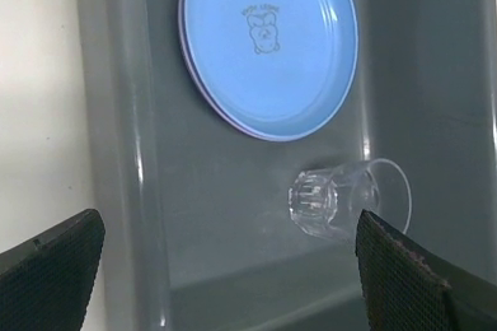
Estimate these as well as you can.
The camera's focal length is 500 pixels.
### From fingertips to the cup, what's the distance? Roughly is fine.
Roughly 38 centimetres

